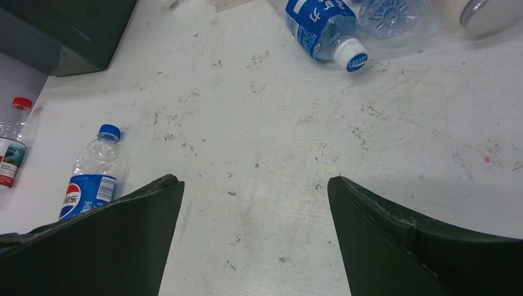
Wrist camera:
Query: If the bottle at pixel (x=98, y=163) were pushed to the right in the image, would it end up nearer the photo's centre?
Result: Yes.
Query: Sorting by position in the frame with the lowest in the image listed first, which of the bottle at pixel (x=98, y=163) or the cap at pixel (x=351, y=57) comes first?
Result: The bottle.
Query: Suppose a robot drags the cap at pixel (x=351, y=57) a little to the right. Relative to the image, is that toward the centre or away from the centre?
Result: Away from the centre.
Query: A point one quarter of the way from the cap at pixel (x=351, y=57) toward the bottle at pixel (x=98, y=163) lies on which side of the cap at pixel (x=351, y=57), left or right?
Result: Left.
